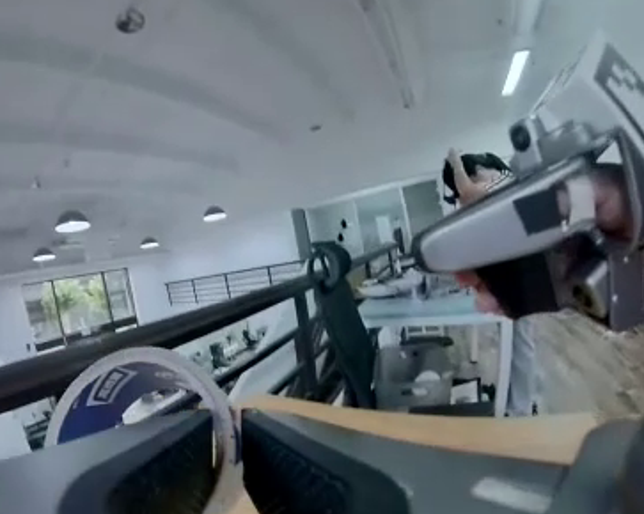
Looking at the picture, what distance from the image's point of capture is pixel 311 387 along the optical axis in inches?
49.90

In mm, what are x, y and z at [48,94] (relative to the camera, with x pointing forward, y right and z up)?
(1937, -3088, 2209)

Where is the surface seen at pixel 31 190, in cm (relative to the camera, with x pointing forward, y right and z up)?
(322.5, -549.8, 158.4)

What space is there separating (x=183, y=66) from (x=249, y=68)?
0.898 metres

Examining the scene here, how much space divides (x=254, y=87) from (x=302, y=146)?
8.404 ft

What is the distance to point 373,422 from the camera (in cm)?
53.4

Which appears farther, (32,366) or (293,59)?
(293,59)

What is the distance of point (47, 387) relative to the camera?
0.286 meters

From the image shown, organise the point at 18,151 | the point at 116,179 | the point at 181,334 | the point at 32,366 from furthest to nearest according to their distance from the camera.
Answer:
1. the point at 116,179
2. the point at 18,151
3. the point at 181,334
4. the point at 32,366

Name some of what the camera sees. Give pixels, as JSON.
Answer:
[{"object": "tape", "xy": [112, 383]}]

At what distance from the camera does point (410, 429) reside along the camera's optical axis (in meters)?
0.497

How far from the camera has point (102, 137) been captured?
3.256m

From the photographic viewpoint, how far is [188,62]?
2.765 metres

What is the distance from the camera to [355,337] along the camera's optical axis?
1.025 metres

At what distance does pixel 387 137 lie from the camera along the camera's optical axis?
5694 mm

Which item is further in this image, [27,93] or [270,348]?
[27,93]

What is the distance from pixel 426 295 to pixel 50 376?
5.731 ft

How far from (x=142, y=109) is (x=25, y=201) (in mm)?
3663
